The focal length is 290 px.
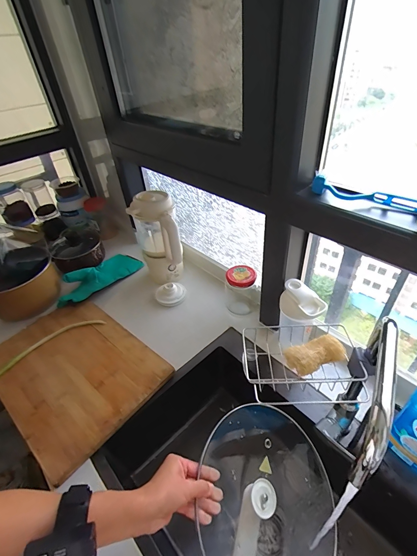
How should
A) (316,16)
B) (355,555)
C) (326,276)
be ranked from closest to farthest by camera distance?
(316,16) → (355,555) → (326,276)

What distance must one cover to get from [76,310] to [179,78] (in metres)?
0.68

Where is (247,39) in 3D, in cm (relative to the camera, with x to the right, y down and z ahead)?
(6.1, -37.4, 45.3)

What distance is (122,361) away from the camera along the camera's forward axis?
720 mm

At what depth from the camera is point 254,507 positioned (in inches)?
18.57

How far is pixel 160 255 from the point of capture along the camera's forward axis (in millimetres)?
873

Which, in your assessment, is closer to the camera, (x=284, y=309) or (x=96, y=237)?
(x=284, y=309)

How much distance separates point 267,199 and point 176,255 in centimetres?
34.8

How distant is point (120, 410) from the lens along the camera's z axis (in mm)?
622

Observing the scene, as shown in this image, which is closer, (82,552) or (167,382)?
(82,552)

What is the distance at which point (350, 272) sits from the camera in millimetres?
764

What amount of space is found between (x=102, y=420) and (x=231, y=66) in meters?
0.78

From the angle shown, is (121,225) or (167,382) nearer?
(167,382)

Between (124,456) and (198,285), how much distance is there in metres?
0.50

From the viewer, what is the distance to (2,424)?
1.22 meters

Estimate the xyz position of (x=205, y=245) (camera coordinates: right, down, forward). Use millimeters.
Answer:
(-9, -110, 976)

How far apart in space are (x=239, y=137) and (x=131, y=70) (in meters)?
0.47

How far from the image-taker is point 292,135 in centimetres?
47.4

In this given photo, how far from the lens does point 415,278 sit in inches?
26.89

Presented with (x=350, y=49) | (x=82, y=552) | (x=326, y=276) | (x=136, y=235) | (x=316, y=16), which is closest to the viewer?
(x=82, y=552)

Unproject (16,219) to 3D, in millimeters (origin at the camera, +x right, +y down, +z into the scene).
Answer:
(-726, -220, 1093)

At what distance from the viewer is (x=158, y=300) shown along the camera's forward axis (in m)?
0.88

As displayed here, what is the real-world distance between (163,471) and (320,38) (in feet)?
2.11
